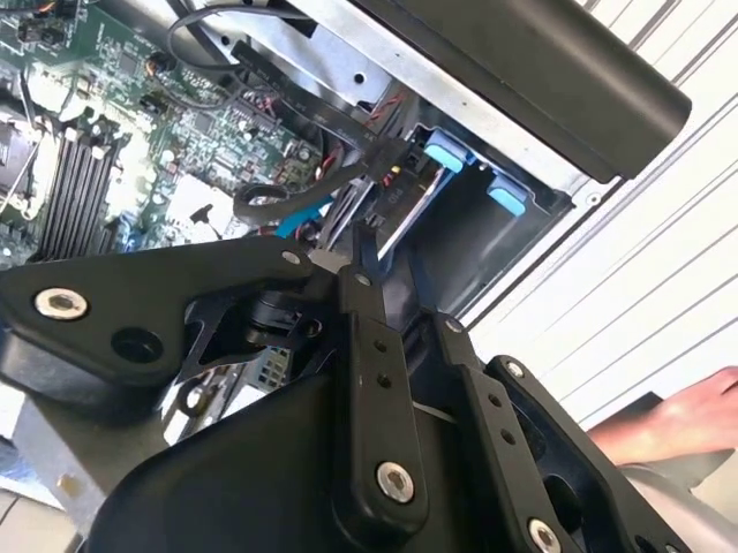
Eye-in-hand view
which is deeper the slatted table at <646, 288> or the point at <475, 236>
The slatted table at <646, 288>.
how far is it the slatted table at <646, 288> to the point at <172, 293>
Approximately 38.7 centimetres.
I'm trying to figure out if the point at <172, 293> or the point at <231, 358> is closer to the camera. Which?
The point at <172, 293>.
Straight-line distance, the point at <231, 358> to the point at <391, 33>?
Approximately 11.5 centimetres.
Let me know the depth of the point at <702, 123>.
Approximately 29.7 centimetres.
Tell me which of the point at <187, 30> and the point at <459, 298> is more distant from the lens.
The point at <187, 30>.
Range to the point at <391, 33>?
Approximately 14.9 centimetres.
